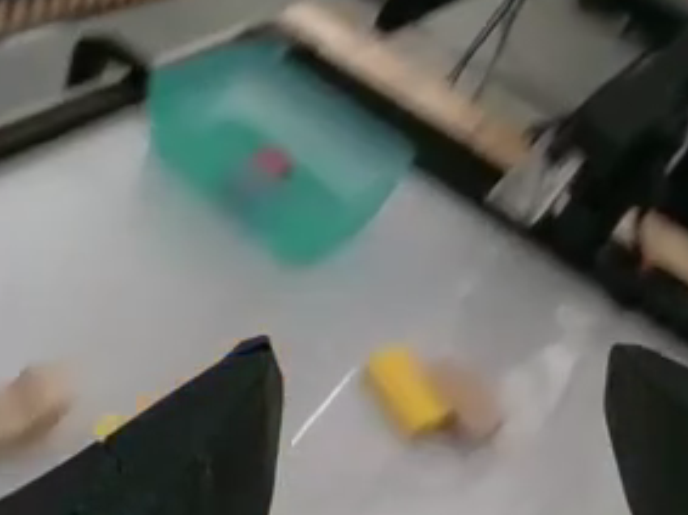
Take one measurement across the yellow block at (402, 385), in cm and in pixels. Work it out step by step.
Physical span ≈ 6.2 cm
Endpoints: (380, 350), (429, 428)
Apparent span = √((429 − 380)² + (428 − 350)²) = 92 px
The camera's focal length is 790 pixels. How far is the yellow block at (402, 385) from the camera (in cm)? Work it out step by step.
Distance from the camera = focal length × physical span ÷ apparent span = 790 × 6.2 ÷ 92 = 53.2 cm
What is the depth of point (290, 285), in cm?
56.3
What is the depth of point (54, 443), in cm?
41.5
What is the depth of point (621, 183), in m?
0.655
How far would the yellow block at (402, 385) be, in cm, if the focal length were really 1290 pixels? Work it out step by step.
Distance from the camera = focal length × physical span ÷ apparent span = 1290 × 6.2 ÷ 92 = 86.9 cm
